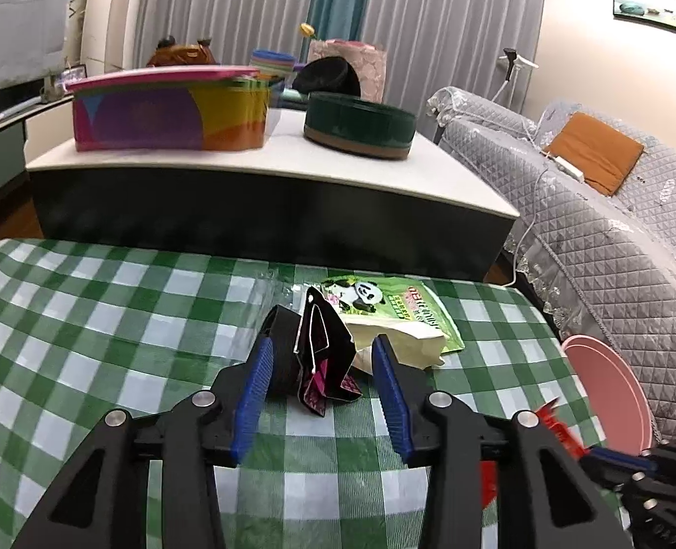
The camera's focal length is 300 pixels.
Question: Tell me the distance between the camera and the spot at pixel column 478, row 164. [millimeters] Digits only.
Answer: 1161

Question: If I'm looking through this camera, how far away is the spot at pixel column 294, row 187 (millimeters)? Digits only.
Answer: 259

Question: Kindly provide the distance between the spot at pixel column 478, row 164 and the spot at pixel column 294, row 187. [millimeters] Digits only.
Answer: 1185

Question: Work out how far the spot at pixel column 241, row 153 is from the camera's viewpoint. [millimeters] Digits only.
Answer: 267

